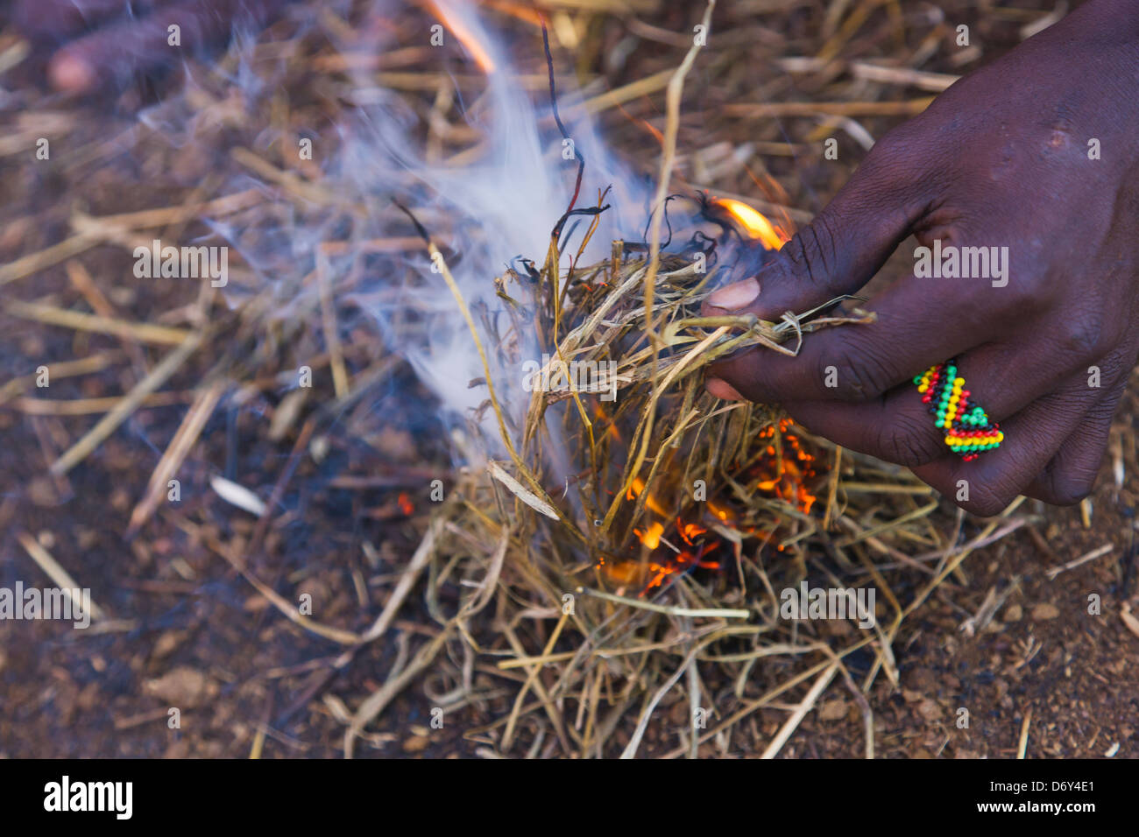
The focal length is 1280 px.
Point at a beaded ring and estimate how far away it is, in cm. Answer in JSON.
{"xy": [957, 412], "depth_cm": 27.1}
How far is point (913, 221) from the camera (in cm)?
27.2
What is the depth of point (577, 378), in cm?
28.6
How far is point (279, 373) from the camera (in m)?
0.396
